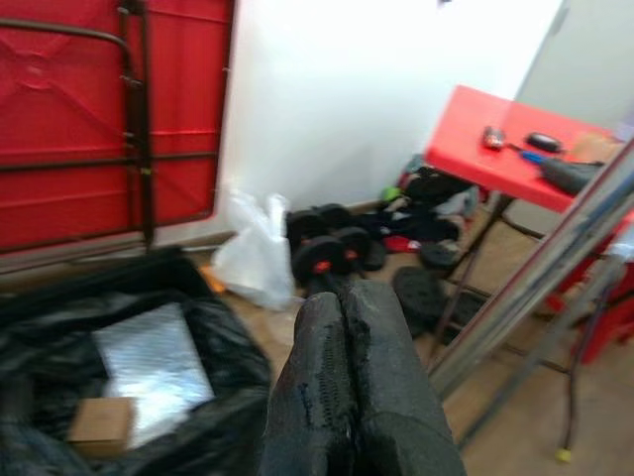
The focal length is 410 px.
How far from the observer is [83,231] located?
38.46 inches

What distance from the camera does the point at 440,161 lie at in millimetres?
734

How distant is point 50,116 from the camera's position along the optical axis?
0.810 metres

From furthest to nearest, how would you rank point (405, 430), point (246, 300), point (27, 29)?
point (246, 300)
point (27, 29)
point (405, 430)

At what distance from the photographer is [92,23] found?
0.773m

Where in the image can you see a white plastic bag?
(254,254)

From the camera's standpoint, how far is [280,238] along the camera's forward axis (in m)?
1.175

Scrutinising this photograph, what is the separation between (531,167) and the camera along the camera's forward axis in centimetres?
78.0

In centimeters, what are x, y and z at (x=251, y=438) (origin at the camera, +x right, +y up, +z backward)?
(-14.4, -40.8, -80.1)

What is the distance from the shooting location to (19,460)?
54.3cm

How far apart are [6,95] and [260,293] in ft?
2.376

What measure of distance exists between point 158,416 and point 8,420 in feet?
0.784

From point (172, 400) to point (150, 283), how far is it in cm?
24.6

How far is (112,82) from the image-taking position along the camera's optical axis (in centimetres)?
84.4

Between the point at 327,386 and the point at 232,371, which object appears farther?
the point at 232,371

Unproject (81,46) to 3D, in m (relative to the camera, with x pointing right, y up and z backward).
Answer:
(-0.470, 0.369, -0.778)

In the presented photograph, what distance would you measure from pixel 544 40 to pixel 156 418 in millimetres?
2009

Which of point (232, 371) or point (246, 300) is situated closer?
point (232, 371)

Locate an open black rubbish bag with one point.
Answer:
(59,327)
